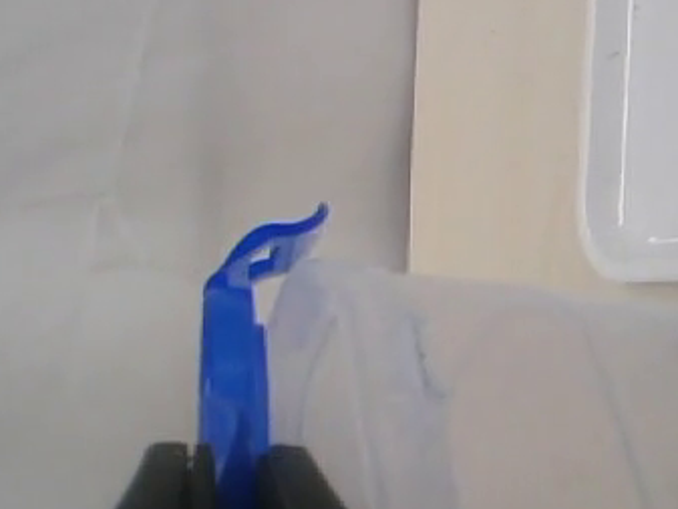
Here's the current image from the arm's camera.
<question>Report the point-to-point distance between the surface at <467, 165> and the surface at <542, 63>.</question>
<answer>About 3.2 inches.</answer>
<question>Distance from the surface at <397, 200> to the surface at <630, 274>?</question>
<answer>About 10.1 inches.</answer>
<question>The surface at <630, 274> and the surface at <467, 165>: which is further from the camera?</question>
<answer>The surface at <467, 165>.</answer>
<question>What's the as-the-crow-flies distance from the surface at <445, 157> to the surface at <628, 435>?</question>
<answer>About 16.4 inches.</answer>
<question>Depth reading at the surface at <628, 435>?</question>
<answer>About 5.6 inches.</answer>
